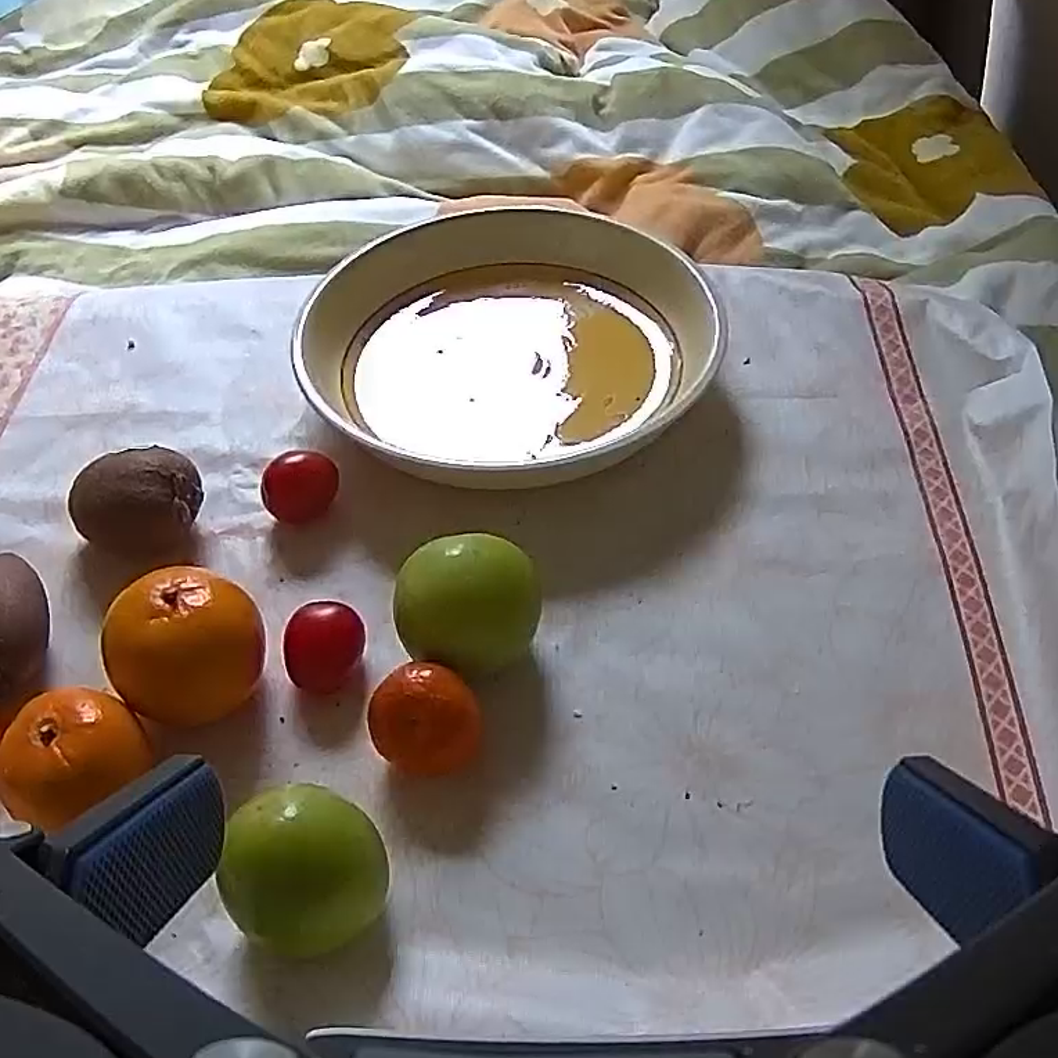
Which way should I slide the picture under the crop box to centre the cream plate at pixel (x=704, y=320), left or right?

left

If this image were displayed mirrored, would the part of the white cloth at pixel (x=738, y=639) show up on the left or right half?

left

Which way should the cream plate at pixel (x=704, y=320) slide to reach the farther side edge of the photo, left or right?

left

